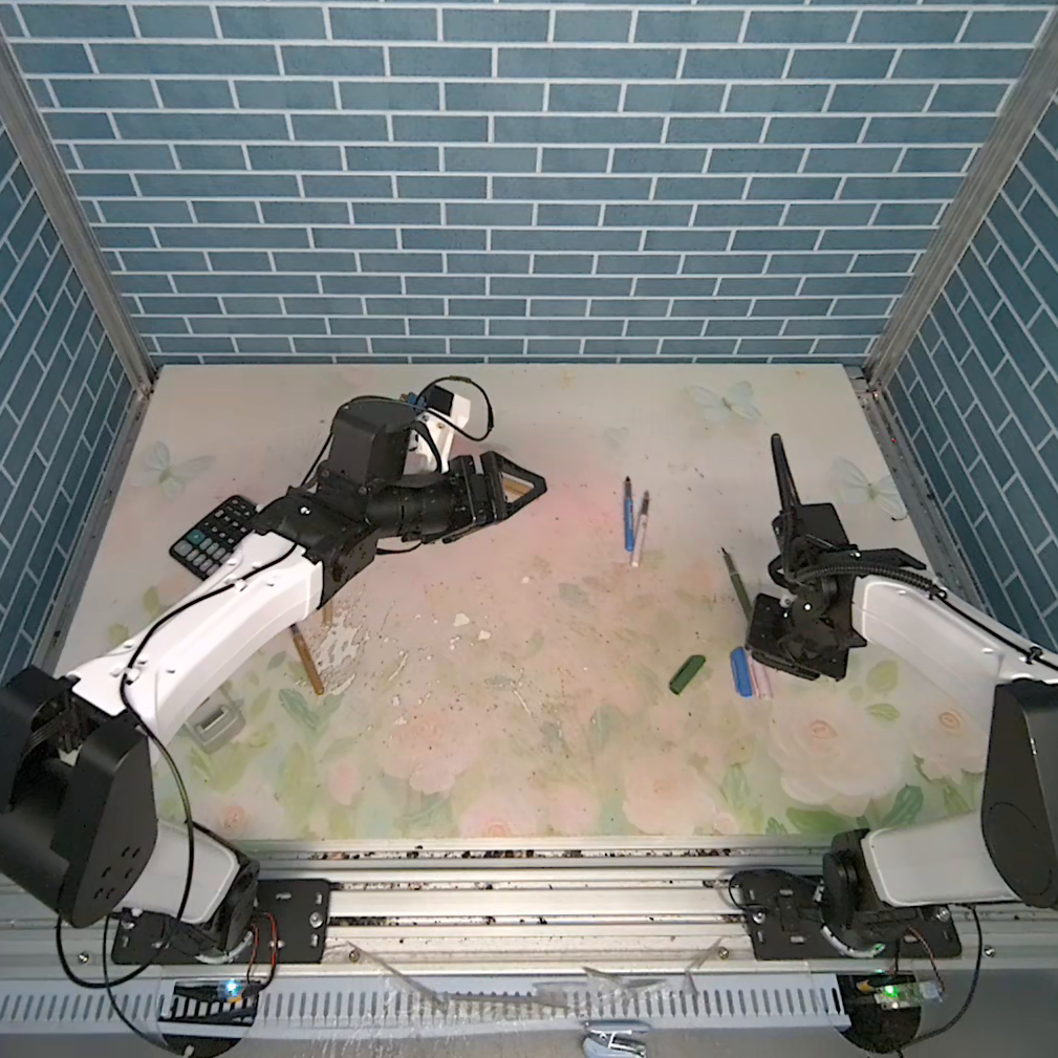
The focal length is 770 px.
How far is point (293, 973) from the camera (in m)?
0.73
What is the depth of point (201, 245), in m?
1.09
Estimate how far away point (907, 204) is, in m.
1.05
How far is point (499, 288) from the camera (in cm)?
114.7
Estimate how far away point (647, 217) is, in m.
1.05
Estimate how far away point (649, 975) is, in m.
0.73
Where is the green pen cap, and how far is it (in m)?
(686, 673), 0.913 m
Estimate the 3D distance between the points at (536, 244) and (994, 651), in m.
0.76
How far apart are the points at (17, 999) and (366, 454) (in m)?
0.62
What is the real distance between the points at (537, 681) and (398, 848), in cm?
23.3
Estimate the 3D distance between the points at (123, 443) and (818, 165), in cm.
108.2
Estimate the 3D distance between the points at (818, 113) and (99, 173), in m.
0.91
